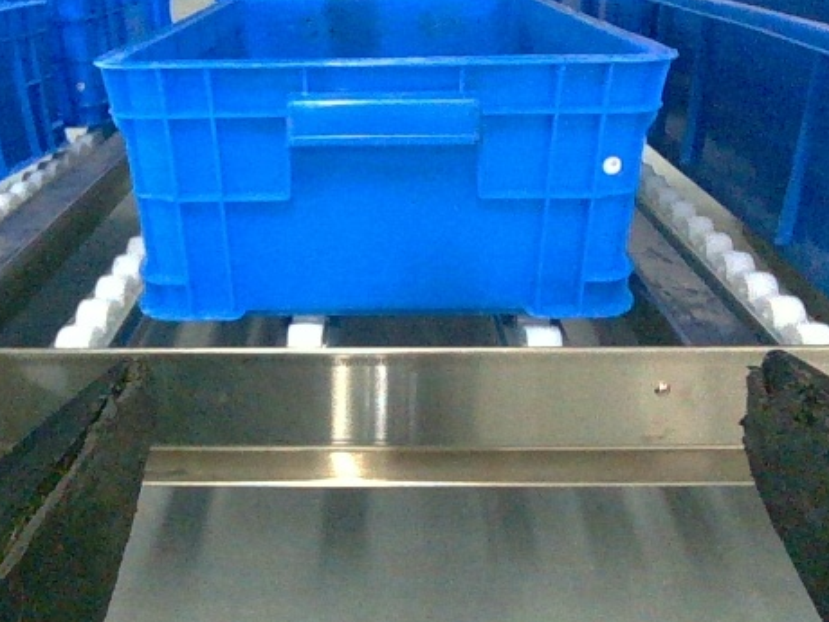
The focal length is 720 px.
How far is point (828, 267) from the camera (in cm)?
48.4
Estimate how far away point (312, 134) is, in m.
0.384
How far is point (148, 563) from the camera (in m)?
0.693
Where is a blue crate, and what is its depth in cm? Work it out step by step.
Pixel: (384, 155)
Edge pixels: (125, 143), (646, 138)
Apparent span = sqrt((646 - 125)^2 + (143 - 138)^2) = 521 px
Actual span ≈ 29.4 cm
Depth = focal length * actual span / apparent span = 720 * 29.4 / 521 = 40.6 cm
